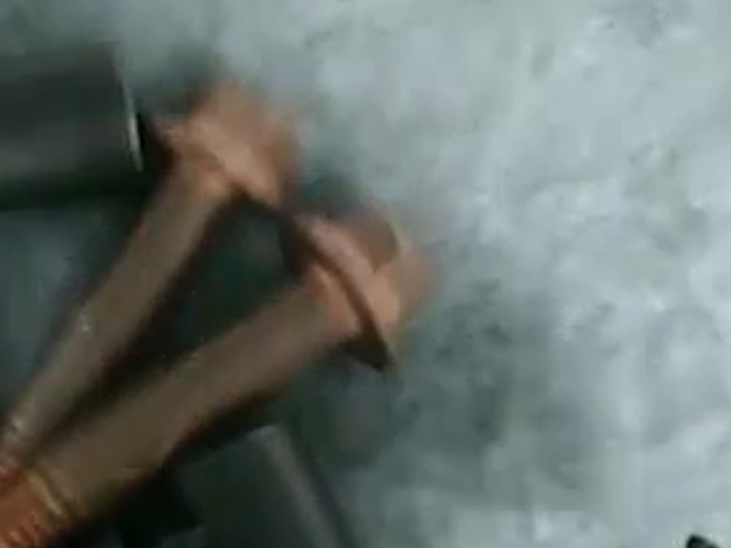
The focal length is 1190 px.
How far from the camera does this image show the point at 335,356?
143 mm

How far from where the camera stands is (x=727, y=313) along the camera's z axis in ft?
0.498

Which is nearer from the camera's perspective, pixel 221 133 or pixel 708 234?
pixel 221 133

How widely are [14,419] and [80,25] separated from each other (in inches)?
1.97

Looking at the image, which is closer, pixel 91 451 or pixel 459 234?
pixel 91 451

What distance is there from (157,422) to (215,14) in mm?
54

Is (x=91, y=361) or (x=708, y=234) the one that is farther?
(x=708, y=234)

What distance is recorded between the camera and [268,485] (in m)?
0.125

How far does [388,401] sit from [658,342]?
0.035m

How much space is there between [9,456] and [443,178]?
6.2cm

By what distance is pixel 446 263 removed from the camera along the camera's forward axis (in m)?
0.148

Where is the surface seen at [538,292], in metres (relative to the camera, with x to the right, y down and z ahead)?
(0.021, 0.002, 0.149)

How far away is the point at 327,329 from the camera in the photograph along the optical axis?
5.13 inches

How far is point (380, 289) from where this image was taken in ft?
0.424

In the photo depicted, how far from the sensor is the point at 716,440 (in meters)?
0.148

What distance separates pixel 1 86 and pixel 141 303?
0.092 ft

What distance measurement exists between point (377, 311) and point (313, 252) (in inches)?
0.40

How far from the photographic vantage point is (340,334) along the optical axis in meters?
0.131

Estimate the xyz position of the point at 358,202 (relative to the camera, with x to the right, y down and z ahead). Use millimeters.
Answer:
(-1, -9, 148)

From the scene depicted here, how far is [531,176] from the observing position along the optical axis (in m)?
0.152

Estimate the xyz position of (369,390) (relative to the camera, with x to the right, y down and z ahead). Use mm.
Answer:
(0, 14, 143)
